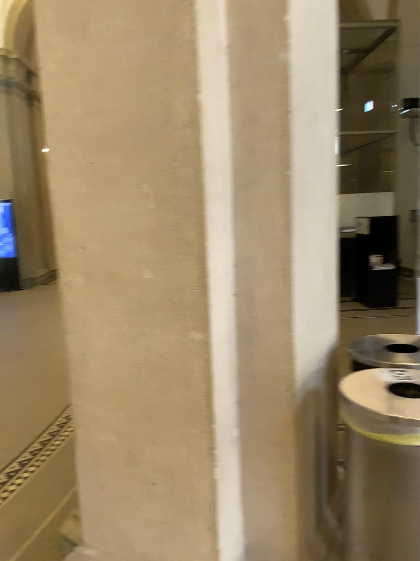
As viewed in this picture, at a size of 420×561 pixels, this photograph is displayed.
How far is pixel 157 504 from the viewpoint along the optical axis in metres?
1.43

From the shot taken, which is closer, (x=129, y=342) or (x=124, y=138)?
(x=124, y=138)

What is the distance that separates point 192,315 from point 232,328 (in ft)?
0.58

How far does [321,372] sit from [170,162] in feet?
2.93

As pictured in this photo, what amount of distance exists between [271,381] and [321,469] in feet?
1.69

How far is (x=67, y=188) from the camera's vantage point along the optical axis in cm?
141

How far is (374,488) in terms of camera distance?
1382mm

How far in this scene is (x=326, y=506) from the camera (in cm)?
171

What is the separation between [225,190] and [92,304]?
1.75ft

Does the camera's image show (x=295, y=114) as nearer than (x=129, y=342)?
Yes

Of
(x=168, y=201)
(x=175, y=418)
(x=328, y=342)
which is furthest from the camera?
(x=328, y=342)

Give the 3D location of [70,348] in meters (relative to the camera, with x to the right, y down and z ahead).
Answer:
(-0.45, 0.22, 1.49)

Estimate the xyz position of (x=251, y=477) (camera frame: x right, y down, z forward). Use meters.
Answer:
(0.13, 0.63, 1.47)

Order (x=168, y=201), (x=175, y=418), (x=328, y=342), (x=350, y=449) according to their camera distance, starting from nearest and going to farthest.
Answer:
1. (x=168, y=201)
2. (x=175, y=418)
3. (x=350, y=449)
4. (x=328, y=342)

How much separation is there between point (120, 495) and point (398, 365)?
3.35 feet

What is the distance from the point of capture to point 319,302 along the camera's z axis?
1.55 meters

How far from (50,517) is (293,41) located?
223 centimetres

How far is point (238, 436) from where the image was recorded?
4.81 ft

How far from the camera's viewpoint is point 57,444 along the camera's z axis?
9.47ft

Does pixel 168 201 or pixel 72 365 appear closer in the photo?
pixel 168 201

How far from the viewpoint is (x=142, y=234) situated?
4.28 feet

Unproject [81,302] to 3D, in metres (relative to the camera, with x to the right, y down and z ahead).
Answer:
(-0.40, 0.07, 1.45)

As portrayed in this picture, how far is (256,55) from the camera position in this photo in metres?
1.27
